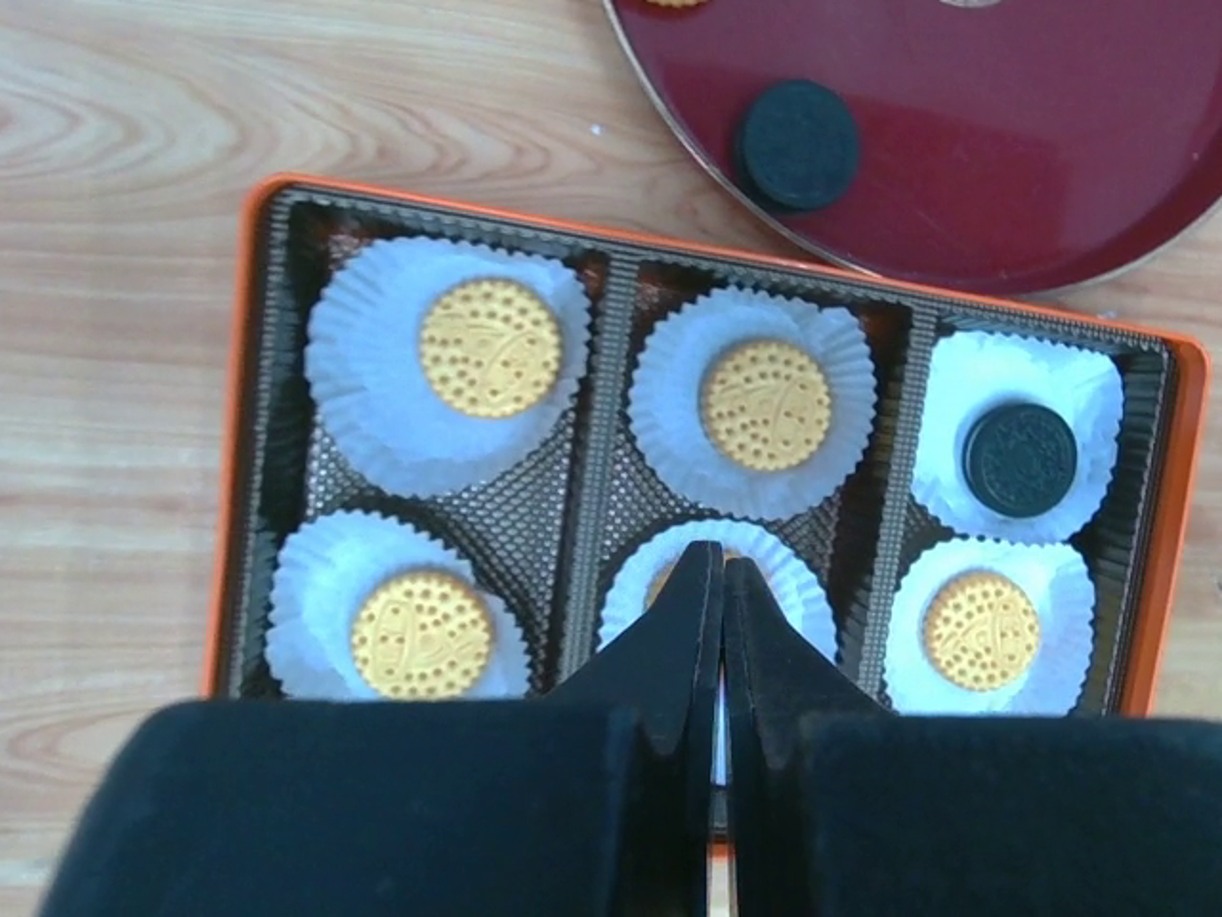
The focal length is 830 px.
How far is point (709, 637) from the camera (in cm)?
10.1
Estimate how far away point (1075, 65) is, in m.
0.331
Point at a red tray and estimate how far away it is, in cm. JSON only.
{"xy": [1066, 119], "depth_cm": 33.2}
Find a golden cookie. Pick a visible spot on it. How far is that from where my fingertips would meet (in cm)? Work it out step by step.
Where the fingertips would meet: pixel (721, 570), depth ≈ 14.9 cm
Golden cookie: pixel (487, 339), depth ≈ 27.5 cm
Forward = object depth − fingertip depth = 27.5 − 14.9 = 12.6 cm
Right of the fingertips ≈ -7.9 cm
Down from the fingertips ≈ -6.1 cm
Total distance = √(forward² + right² + down²) = √(12.6² + (-7.9)² + (-6.1)²) = 16.1 cm
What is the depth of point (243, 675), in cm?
25.7
